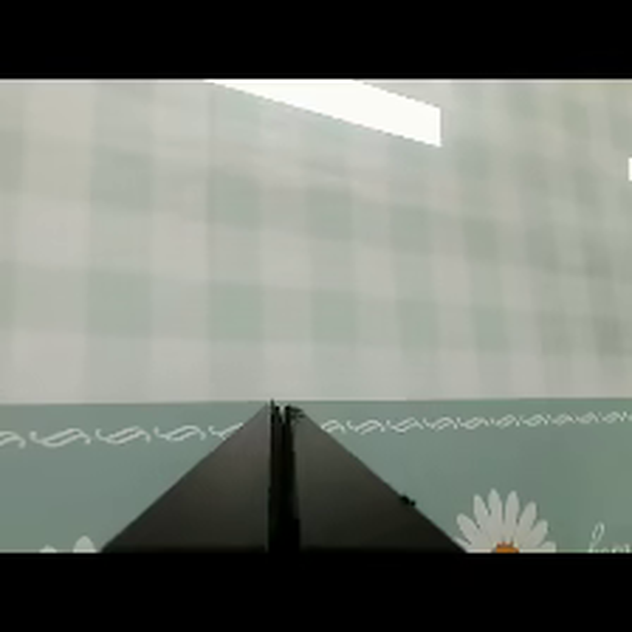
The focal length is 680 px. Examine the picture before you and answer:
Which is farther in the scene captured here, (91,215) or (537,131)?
(537,131)

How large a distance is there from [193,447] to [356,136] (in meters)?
0.274

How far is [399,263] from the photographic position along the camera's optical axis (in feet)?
1.709

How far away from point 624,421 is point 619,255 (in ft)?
0.548

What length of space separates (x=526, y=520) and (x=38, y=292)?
401 millimetres

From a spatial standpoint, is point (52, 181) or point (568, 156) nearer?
point (52, 181)

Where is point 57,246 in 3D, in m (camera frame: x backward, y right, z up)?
(-0.389, -0.136, 0.046)

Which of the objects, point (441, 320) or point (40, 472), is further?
point (441, 320)

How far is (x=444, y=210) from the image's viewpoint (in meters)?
0.559

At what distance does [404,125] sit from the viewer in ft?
1.828

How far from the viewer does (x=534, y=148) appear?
64.1cm

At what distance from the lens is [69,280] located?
1.275ft

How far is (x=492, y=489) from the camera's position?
524 millimetres

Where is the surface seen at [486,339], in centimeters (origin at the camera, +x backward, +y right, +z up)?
(-55.2, 15.6, -1.1)

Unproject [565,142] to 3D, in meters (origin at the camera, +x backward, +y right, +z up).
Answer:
(-0.668, 0.267, 0.182)

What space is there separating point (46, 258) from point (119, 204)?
0.189ft

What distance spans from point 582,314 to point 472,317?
5.62 inches

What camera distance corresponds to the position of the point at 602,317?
639 millimetres

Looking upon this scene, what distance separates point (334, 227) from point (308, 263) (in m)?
0.040

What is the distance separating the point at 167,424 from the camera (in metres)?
0.402

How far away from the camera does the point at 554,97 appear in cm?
67.6
